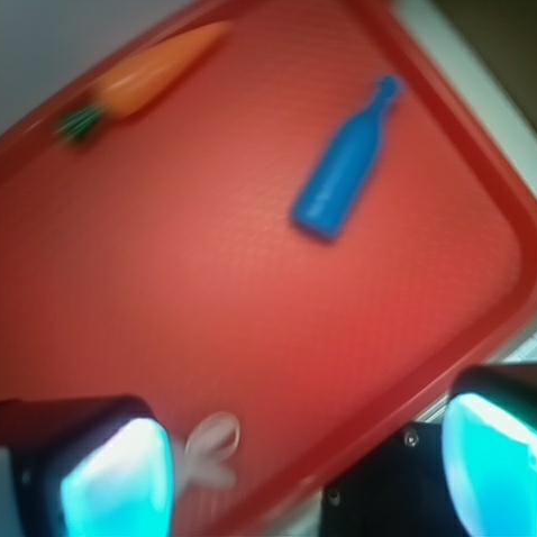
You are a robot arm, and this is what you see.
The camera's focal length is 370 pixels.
the blue bottle physical width (centimetres)	3.2
the blue bottle camera distance (centimetres)	23.1
